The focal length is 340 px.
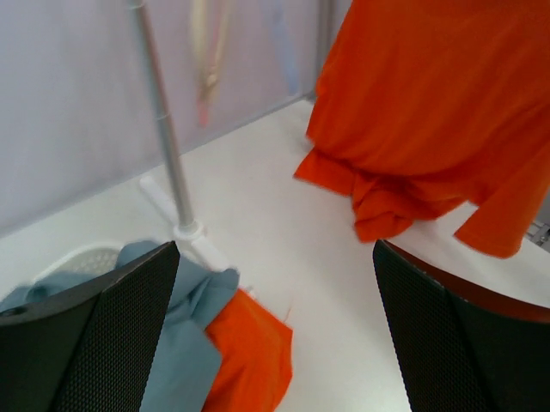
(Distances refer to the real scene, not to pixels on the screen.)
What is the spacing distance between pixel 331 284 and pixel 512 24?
39.9cm

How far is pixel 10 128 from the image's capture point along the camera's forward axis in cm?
55.7

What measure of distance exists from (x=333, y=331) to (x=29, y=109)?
0.610 m

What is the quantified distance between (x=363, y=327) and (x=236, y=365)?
0.211 meters

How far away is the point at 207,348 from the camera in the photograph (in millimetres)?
352

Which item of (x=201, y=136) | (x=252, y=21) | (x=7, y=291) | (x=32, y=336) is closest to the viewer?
(x=32, y=336)

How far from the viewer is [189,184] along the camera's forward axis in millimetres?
702

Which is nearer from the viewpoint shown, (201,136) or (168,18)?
(168,18)

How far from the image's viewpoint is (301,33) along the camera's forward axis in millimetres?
821

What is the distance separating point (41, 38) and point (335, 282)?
1.961ft

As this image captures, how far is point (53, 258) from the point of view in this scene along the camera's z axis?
59.1cm

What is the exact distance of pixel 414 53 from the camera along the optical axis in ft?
1.408

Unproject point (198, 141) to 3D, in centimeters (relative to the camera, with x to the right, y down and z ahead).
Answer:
(-18.9, -16.2, 80.3)

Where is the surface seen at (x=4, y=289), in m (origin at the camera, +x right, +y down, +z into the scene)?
(-0.455, 0.135, 0.554)

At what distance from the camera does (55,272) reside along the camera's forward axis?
0.489m

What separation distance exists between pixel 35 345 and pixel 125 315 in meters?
0.037

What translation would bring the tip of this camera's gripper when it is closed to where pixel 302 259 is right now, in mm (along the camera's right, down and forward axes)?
(43, 69, 421)

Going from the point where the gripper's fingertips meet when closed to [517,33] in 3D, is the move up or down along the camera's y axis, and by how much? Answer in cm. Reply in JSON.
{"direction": "up", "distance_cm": 20.0}

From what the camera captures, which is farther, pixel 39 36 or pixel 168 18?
pixel 168 18

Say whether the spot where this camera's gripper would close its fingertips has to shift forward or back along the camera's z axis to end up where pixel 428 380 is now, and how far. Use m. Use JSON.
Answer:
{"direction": "back", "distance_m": 0.052}

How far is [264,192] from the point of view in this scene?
678mm

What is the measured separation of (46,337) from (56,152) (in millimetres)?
681

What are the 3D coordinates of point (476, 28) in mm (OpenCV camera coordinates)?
(219, -198, 366)

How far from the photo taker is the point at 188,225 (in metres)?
0.584

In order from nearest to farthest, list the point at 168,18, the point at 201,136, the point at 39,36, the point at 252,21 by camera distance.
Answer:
1. the point at 39,36
2. the point at 168,18
3. the point at 252,21
4. the point at 201,136

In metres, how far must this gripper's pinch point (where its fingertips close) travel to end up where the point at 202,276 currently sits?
0.274
